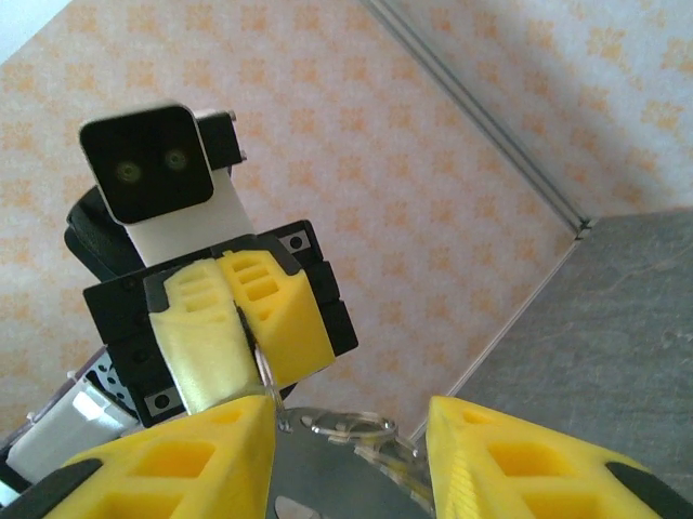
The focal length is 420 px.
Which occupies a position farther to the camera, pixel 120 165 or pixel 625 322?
pixel 625 322

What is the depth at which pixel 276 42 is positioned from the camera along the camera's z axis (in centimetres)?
76.6

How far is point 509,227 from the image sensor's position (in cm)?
86.1

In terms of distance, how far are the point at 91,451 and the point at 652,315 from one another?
646mm

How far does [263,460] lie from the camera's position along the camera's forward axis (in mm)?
85

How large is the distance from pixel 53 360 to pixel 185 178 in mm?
729

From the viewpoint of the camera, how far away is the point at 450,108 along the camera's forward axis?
0.830 m

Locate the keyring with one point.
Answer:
(325, 415)

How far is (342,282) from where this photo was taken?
2.647ft

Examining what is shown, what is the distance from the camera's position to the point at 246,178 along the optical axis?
2.512ft

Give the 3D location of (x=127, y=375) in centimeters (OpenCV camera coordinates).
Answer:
(-9.4, 5.0, 17.7)

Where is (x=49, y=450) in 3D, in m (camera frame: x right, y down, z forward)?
(-0.258, 0.167, 0.359)

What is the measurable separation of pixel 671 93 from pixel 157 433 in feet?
2.226

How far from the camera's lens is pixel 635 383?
0.492 metres

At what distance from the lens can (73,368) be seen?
726 millimetres

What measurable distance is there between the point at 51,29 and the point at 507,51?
752 millimetres

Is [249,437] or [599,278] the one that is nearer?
[249,437]

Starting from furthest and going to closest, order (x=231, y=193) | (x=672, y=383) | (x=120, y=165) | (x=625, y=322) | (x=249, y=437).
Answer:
(x=625, y=322)
(x=672, y=383)
(x=231, y=193)
(x=120, y=165)
(x=249, y=437)
